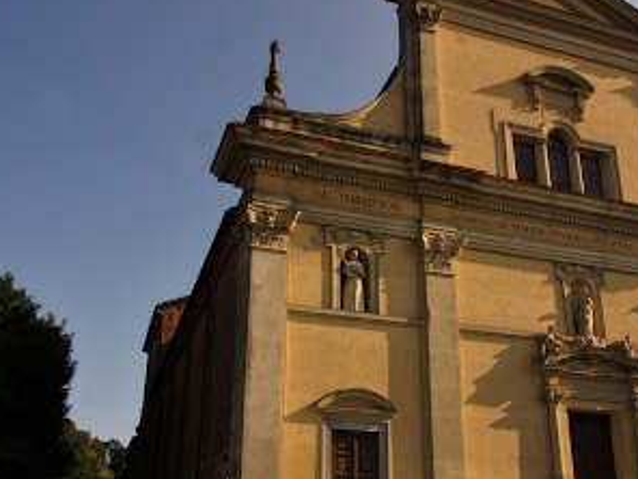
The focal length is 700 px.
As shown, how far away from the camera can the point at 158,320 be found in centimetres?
4421

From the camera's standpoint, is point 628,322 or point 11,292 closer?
point 628,322

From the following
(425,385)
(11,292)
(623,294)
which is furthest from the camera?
(11,292)

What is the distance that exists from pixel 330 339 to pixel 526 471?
19.6ft

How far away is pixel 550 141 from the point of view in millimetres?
22271

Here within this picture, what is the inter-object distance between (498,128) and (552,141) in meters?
2.29

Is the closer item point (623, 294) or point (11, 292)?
point (623, 294)

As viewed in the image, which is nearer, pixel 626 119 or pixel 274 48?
pixel 274 48

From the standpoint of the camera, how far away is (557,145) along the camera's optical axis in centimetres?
2230

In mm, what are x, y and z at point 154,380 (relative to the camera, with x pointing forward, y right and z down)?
(40985, -9733, 8401)

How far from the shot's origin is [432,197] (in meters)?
19.0

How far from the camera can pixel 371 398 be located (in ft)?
52.8

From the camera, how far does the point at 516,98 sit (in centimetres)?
2200

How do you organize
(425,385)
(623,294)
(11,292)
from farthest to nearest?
(11,292) → (623,294) → (425,385)

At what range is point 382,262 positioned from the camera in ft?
59.0

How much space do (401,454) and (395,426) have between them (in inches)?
26.4

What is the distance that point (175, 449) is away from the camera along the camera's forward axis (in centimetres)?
2640

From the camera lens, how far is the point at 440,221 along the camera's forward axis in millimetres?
18822

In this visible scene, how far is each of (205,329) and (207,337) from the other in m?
0.99

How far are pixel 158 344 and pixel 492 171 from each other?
93.2ft

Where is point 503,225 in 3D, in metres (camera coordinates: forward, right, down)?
(19.60, 5.21, -0.37)

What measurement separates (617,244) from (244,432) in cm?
1276

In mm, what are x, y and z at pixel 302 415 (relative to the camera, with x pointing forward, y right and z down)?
(15554, -361, 4008)
